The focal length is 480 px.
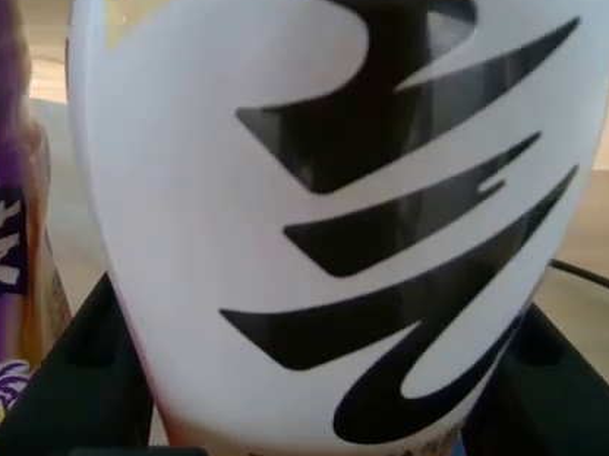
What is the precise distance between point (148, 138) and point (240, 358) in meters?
0.032

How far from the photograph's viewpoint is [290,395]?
6.7 centimetres

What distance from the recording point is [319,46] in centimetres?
4.7

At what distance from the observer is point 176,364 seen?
6.8 centimetres

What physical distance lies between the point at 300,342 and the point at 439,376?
2.2cm

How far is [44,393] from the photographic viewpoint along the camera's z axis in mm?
71

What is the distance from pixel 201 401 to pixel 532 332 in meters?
0.062

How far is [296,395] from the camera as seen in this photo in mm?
67

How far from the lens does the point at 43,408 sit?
0.069 m

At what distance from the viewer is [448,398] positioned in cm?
7.3

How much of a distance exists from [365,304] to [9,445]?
5.3 centimetres

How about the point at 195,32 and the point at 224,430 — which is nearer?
the point at 195,32

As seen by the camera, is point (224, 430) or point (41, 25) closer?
point (224, 430)

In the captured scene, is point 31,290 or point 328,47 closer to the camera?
point 328,47

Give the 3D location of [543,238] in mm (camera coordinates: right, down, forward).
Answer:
(31, 2, 65)

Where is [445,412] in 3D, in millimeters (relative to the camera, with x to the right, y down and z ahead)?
(21, 29, 75)

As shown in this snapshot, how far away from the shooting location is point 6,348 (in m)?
0.091

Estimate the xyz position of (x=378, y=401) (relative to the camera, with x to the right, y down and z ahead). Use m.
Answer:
(0.010, 0.025, 0.068)

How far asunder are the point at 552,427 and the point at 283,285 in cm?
4.6

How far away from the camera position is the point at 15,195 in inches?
3.28

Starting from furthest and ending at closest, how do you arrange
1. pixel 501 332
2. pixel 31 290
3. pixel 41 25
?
pixel 41 25
pixel 31 290
pixel 501 332

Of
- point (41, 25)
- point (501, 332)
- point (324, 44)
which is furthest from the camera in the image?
point (41, 25)
